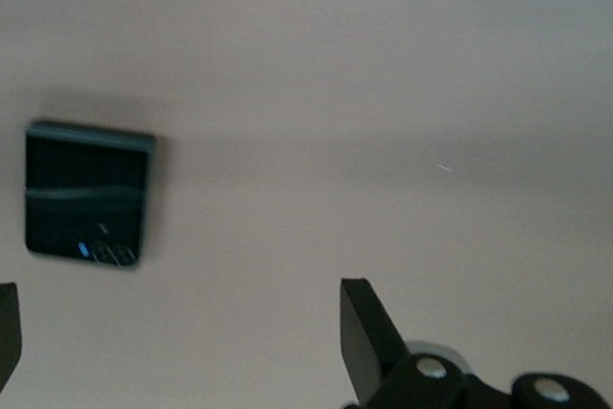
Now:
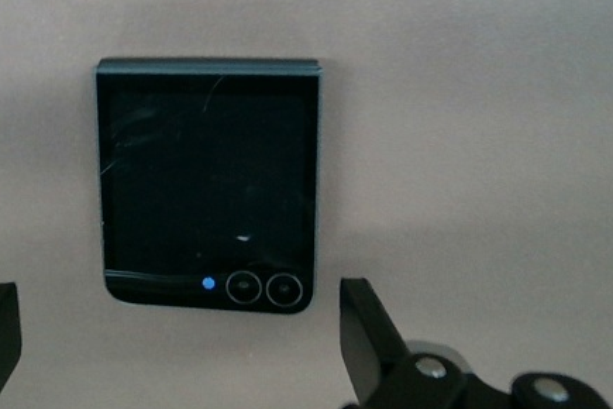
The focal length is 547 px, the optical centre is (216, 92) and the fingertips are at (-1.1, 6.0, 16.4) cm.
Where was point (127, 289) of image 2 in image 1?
[38, 249]
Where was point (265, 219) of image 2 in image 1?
[115, 218]
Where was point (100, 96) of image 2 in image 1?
[28, 147]
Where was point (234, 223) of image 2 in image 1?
[98, 219]
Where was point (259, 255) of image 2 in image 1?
[110, 236]
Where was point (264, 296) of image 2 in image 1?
[110, 256]
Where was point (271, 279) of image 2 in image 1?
[115, 247]
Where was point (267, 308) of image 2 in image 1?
[112, 262]
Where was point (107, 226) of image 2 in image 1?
[28, 217]
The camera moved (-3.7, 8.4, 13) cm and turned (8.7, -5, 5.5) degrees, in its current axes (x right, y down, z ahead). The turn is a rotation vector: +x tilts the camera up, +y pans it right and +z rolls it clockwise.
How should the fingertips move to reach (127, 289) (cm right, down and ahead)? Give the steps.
Same point in image 1: (38, 249)
Lens distortion: small
With the camera's turn undone = (38, 249) rotated by (-8.7, 5, -5.5) degrees = (101, 354)
Parallax in y = 354 - 289 = 65 px
Pixels from centre = 354 - 92 = 262 px
Depth = (focal length · move down - pixels from centre · move ahead) / parallax = (547 · 8.4 - 262 · 13) / 65 = (4594.8 - 3406) / 65 = 1188.8 / 65 = 18.3 cm
Right of the camera = (x - centre x) · depth / focal length = (127 - 216) · 18.3 / 547 = -3.0 cm
Down from the camera = (y - centre y) · depth / focal length = (289 - 92) · 18.3 / 547 = 6.6 cm
From the fingertips = (right, down, depth) - fingertips = (-3.0, 6.6, 18.3) - (-1.1, 6.0, 16.4) = (-1.9, 0.6, 1.9) cm
Between the fingers? no
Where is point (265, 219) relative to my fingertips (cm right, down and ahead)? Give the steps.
Same point in image 1: (115, 218)
Lens distortion: small
With the camera's turn undone = (115, 218) rotated by (-8.7, 5, -5.5) degrees = (177, 315)
Parallax in y = 315 - 219 = 96 px
Pixels from centre = 315 - 92 = 223 px
Depth = (focal length · move down - pixels from centre · move ahead) / parallax = (547 · 8.4 - 223 · 13) / 96 = (4594.8 - 2899) / 96 = 1695.8 / 96 = 17.7 cm
Right of the camera = (x - centre x) · depth / focal length = (265 - 216) · 17.7 / 547 = 1.6 cm
Down from the camera = (y - centre y) · depth / focal length = (219 - 92) · 17.7 / 547 = 4.1 cm
From the fingertips = (right, down, depth) - fingertips = (1.6, 4.1, 17.7) - (-1.1, 6.0, 16.4) = (2.7, -1.9, 1.3) cm
Between the fingers? maybe
